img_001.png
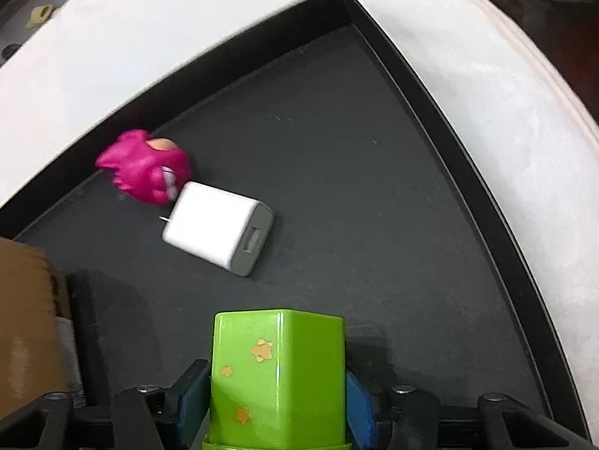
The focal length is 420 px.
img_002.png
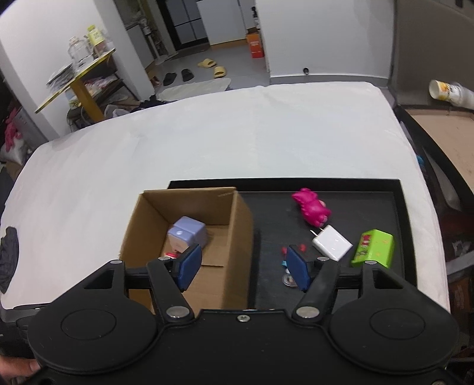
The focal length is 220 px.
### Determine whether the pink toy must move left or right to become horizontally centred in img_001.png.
Right.

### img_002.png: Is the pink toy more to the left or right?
Right.

